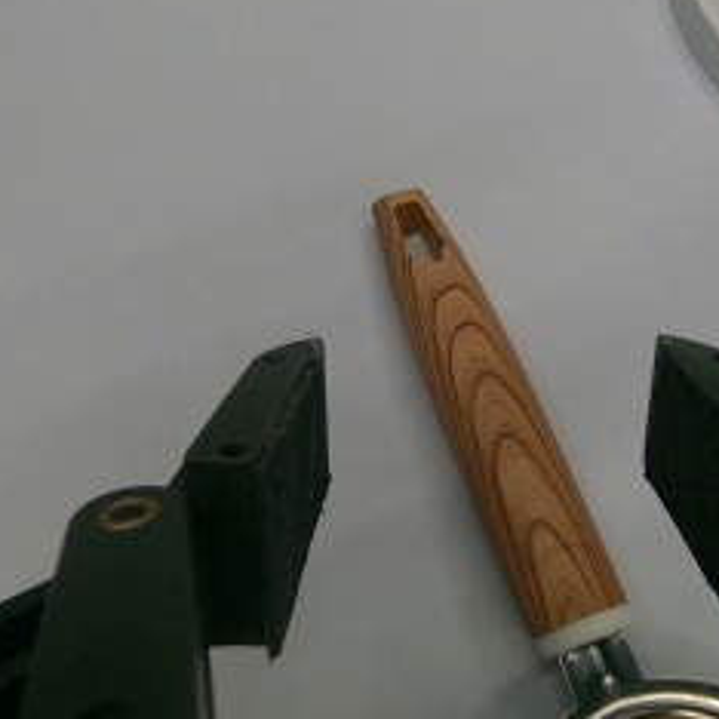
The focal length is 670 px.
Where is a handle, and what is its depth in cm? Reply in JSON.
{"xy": [542, 526], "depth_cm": 13.5}
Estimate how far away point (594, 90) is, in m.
0.21
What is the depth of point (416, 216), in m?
0.18
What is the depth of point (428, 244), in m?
0.17
